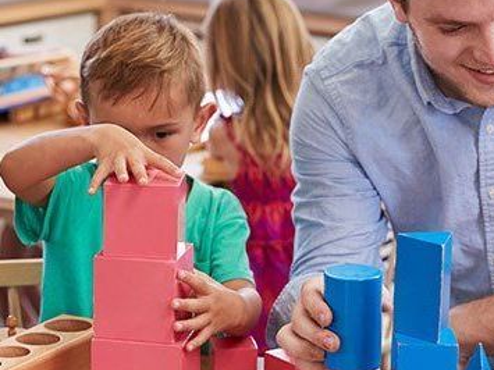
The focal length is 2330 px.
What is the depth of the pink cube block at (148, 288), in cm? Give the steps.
Endpoints: (94, 267), (192, 267)
True size: about 9.9 cm
Size in the image = 192 - 94 = 98 px
Depth = focal length * true size / size in the image = 2330 * 9.9 / 98 = 235.4 cm
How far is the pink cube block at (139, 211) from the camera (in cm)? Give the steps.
Endpoints: (157, 173), (157, 259)
True size: about 8.6 cm
Size in the image = 259 - 173 = 86 px
Depth = focal length * true size / size in the image = 2330 * 8.6 / 86 = 233.0 cm
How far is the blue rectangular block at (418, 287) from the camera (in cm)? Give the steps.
Endpoints: (426, 232), (420, 341)
True size: about 10.6 cm
Size in the image = sqrt((426 - 420)^2 + (341 - 232)^2) = 109 px
Depth = focal length * true size / size in the image = 2330 * 10.6 / 109 = 226.6 cm
